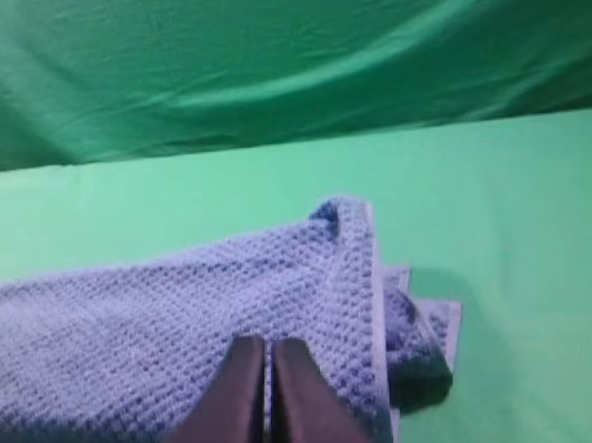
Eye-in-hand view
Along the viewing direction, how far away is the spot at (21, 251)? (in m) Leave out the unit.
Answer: 0.761
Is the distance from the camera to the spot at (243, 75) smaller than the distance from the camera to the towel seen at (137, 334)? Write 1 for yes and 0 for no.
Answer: 0
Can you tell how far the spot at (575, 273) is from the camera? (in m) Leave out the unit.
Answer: 0.503
